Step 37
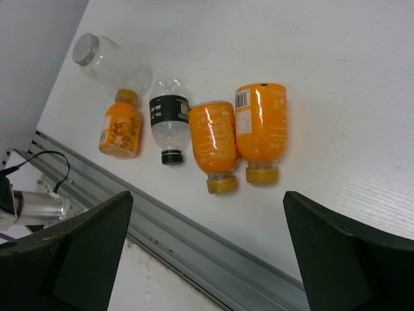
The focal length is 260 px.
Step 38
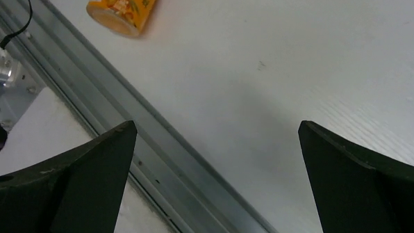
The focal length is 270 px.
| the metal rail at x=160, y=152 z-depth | 309 millimetres. |
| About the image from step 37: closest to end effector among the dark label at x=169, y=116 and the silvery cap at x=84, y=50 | The dark label. |
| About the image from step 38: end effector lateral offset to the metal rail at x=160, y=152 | Left: 65 millimetres. |
